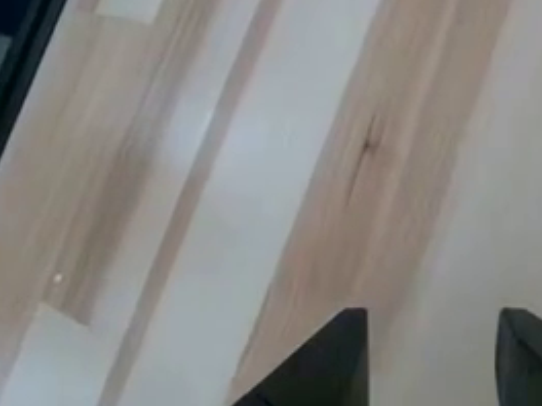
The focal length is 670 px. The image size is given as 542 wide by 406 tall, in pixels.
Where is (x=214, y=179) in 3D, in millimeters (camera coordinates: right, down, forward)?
(-16, -7, 200)

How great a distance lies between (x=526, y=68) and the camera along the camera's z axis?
0.15 metres

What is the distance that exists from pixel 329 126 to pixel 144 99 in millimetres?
75

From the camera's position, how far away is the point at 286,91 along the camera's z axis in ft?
0.63

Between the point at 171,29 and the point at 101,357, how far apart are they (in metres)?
0.11

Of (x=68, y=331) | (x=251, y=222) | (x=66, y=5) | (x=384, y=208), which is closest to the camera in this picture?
(x=384, y=208)

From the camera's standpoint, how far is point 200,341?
0.614 ft

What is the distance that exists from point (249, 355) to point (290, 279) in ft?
0.07

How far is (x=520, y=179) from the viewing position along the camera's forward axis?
144mm

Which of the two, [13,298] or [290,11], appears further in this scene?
[13,298]

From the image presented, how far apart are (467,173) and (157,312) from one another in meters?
0.10

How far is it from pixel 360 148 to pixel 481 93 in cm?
3.4

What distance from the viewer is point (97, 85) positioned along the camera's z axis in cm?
24.4

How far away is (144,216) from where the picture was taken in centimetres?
21.3

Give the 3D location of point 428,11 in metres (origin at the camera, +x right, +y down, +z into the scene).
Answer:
(0.041, -0.050, 0.171)

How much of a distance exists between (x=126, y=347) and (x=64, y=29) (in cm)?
12.9

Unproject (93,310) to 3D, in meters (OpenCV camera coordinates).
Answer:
(-0.054, 0.034, 0.215)

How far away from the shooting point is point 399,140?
0.543 ft

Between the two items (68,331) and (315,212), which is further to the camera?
(68,331)

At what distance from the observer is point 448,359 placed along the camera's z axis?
144 millimetres

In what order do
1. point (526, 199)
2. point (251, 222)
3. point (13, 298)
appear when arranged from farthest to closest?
point (13, 298) > point (251, 222) > point (526, 199)

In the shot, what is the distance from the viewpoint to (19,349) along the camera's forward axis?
23.1 cm
